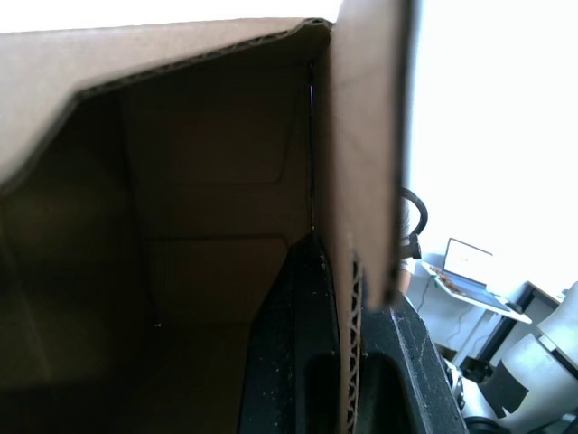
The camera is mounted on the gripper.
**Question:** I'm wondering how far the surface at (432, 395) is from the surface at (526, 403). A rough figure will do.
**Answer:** I'd say 365 millimeters.

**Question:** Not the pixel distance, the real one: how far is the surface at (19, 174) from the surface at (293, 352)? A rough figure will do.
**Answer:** Straight line: 60 millimeters.

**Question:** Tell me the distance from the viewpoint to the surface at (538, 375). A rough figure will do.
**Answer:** Somewhere near 319 millimeters.

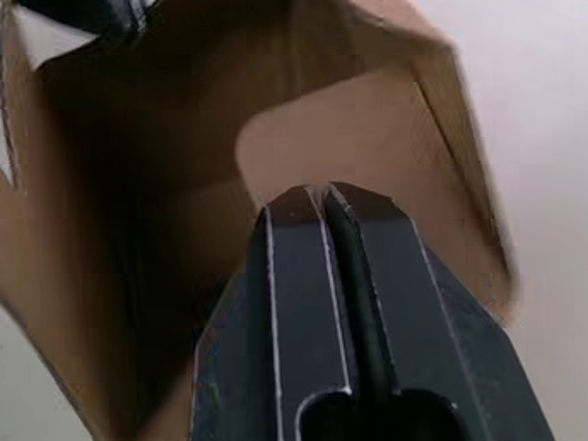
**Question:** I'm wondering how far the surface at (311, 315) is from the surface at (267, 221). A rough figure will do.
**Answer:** I'd say 16 millimeters.

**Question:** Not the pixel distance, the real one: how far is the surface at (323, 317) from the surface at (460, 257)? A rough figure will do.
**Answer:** Straight line: 49 millimeters.

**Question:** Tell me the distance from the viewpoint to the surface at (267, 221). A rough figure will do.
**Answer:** Somewhere near 77 millimeters.

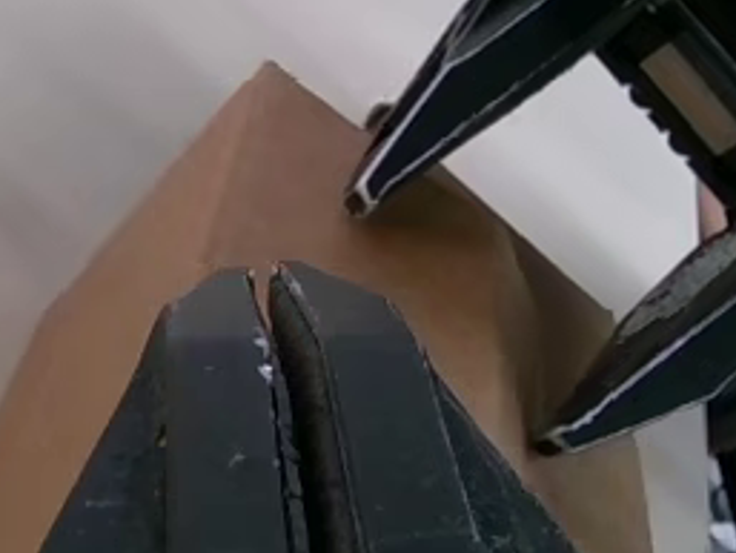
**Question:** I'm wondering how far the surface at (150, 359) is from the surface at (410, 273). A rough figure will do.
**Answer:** I'd say 67 millimeters.

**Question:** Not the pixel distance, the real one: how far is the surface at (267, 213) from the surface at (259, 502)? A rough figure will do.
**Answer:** Straight line: 67 millimeters.

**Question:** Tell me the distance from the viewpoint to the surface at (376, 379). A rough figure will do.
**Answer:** Somewhere near 74 millimeters.

